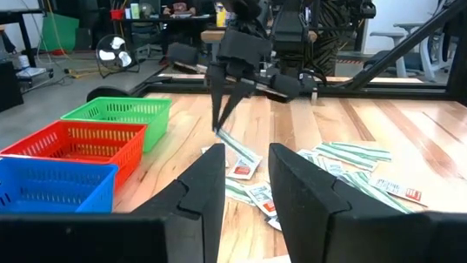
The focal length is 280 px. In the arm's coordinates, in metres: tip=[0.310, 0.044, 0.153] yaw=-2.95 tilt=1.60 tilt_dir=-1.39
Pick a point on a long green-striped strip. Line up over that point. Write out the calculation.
Long green-striped strip: at (337, 154)
Where the gripper would land: below the image
Gap right in the image ≈ 0.154 m
Gap up in the image ≈ 0.284 m
Image right, in the arm's axes = (cos(yaw), sin(yaw)) = (cos(-2.95), sin(-2.95)) = (-0.982, -0.190)
Image up, in the arm's axes = (-sin(yaw), cos(yaw)) = (0.190, -0.982)
Move = gap right · image right + gap up · image up = 0.154 · (-0.982, -0.190) + 0.284 · (0.190, -0.982) = (-0.097, -0.308) m
Goal = tip + move = (0.310, 0.044) + (-0.097, -0.308) = (0.213, -0.264) m
Length of the move = √((-0.097)² + (-0.308)²) = 0.323 m
Lined up to begin with (within 0.02 m)? 0.323 ≥ 0.02, so no
